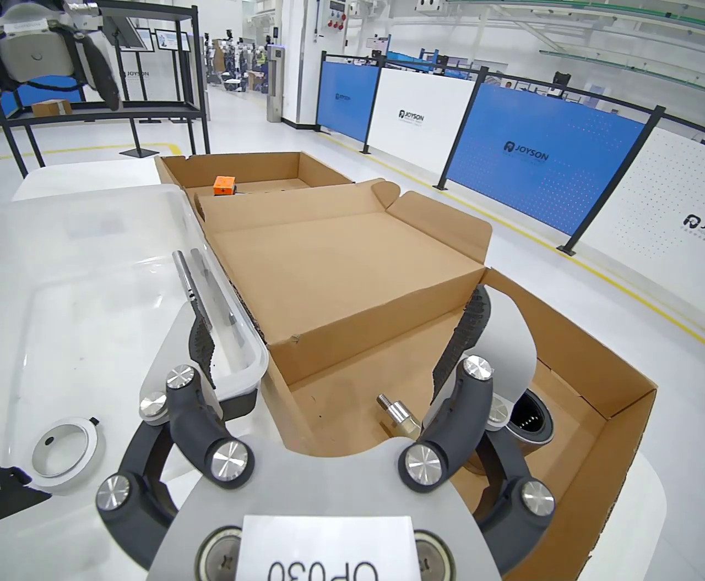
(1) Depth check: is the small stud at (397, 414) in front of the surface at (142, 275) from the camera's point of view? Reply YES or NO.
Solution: YES
